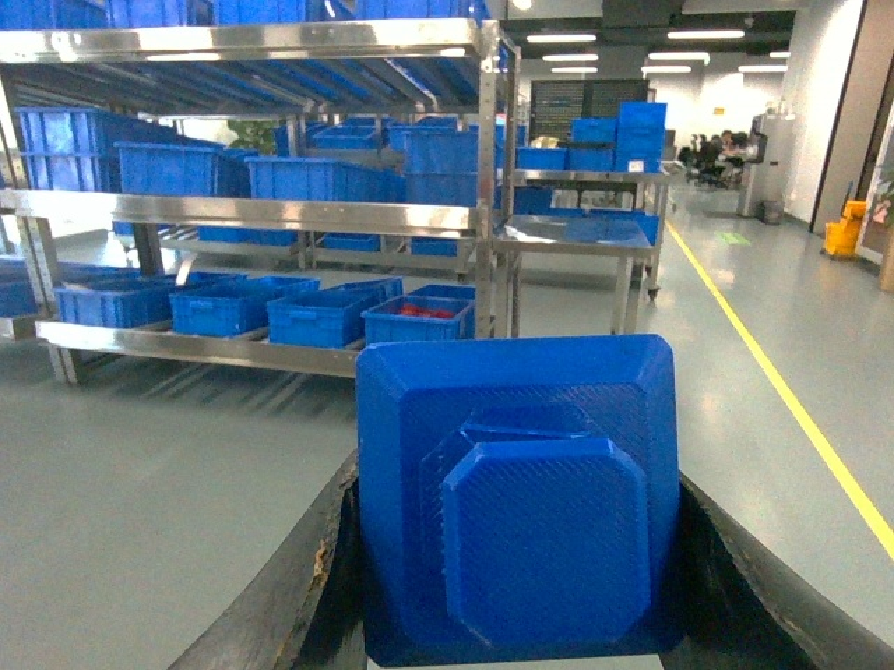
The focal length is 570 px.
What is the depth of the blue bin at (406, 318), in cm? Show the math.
Actual span: about 39.4 cm
Edges: (365, 321), (471, 315)
Apparent span = sqrt((471 - 365)^2 + (321 - 315)^2) = 106 px
Distance from the camera = focal length * actual span / apparent span = 570 * 39.4 / 106 = 211.9 cm
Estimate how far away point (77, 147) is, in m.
2.136
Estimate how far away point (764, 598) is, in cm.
6.4
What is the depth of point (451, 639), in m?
0.075
